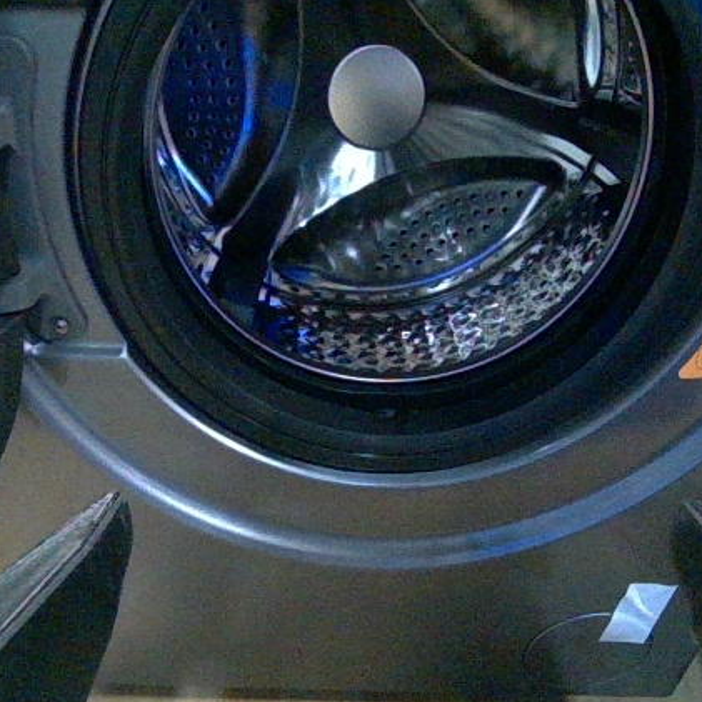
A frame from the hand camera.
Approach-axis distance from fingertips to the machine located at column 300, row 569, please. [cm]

about 30.8 cm

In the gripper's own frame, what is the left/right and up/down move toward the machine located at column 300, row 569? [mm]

35 mm left, 315 mm down

